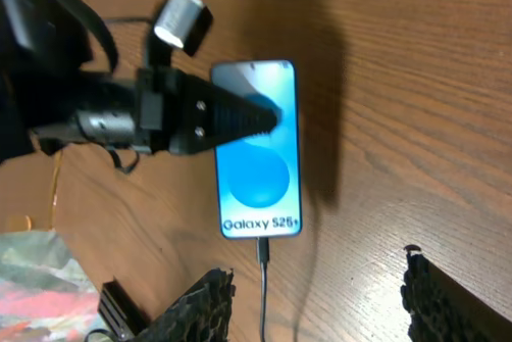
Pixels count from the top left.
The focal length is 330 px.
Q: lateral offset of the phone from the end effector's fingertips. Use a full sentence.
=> I need to move sideways to line up with the phone, and the move is 42 millimeters to the left.
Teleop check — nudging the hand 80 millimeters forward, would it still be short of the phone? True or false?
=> true
